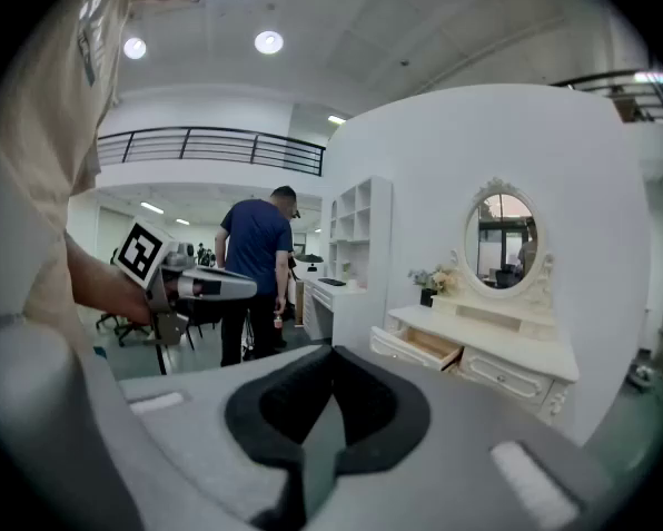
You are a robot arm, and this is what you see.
Of the two, the point at (473, 296) and the point at (383, 237), the farther is the point at (383, 237).
Of the point at (397, 303) and the point at (278, 111), the one farther from the camera is the point at (278, 111).
The range from the camera to the point at (434, 128) is 109.5 cm.
The direct distance between the point at (434, 328) and the point at (278, 111) works out to 508.8 cm.
Relative to the camera, the point at (434, 328) sits at a depth of 78.7 cm.
The distance separating the point at (383, 237) and the point at (397, 303) is roughly 68.0 cm.
